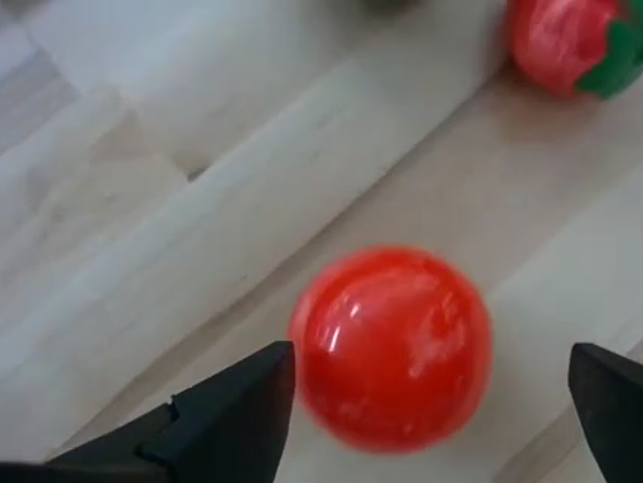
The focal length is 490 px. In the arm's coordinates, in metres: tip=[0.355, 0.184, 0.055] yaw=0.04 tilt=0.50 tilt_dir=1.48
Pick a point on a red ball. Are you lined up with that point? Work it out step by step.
Red ball: pixel (389, 349)
Going straight down, the gripper lands at: (434, 362)
Gap right in the picture ≈ -0.011 m
Gap up in the picture ≈ 0.003 m
Picture right, in the arm's axes = (cos(yaw), sin(yaw)) = (cos(0.04), sin(0.04)) = (0.999, 0.040)
Picture up, in the arm's axes = (-sin(yaw), cos(yaw)) = (-0.040, 0.999)
Move = gap right × picture right + gap up × picture up = -0.011 × (0.999, 0.040) + 0.003 × (-0.040, 0.999) = (-0.011, 0.003) m
Target = tip + move = (0.355, 0.184) + (-0.011, 0.003) = (0.344, 0.187) m
Length of the move = √((-0.011)² + 0.003²) = 0.011 m
Lined up (within 0.02 m)? 0.011 < 0.02, so yes
